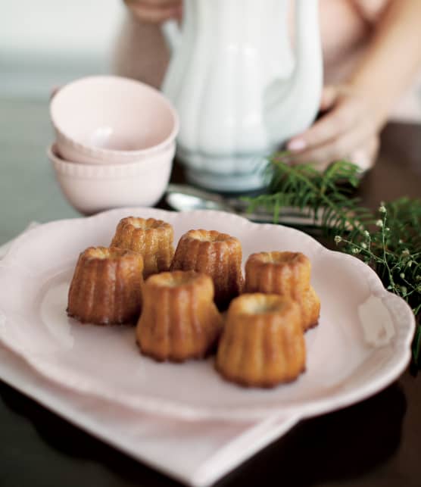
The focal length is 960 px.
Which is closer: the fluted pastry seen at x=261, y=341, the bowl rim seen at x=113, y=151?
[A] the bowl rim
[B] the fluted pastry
B
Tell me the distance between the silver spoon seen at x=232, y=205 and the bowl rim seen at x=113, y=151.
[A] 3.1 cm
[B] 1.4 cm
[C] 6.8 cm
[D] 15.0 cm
D
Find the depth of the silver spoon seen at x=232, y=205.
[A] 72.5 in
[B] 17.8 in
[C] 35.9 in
C
